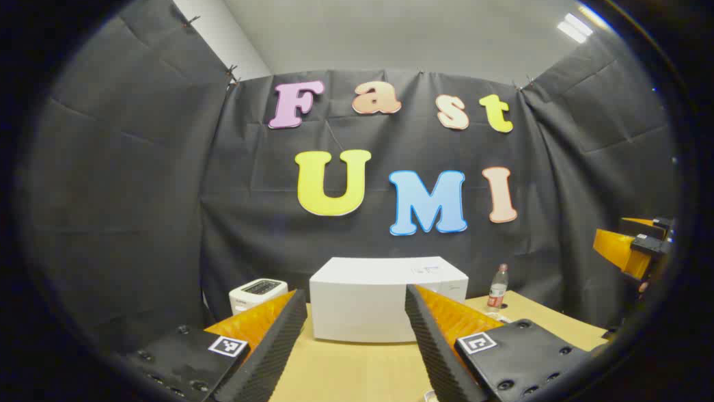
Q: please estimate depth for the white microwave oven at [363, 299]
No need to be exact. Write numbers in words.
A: twenty-two inches
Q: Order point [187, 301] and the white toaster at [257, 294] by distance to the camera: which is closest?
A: the white toaster at [257, 294]
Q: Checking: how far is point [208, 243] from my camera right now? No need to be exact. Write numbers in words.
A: thirty-six inches
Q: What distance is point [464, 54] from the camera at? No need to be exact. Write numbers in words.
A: seventy-one inches
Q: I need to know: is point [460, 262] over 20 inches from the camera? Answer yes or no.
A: yes
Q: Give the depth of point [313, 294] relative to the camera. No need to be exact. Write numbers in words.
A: twenty-two inches
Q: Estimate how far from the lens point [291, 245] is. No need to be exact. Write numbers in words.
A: thirty-seven inches
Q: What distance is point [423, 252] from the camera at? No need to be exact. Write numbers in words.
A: thirty-seven inches
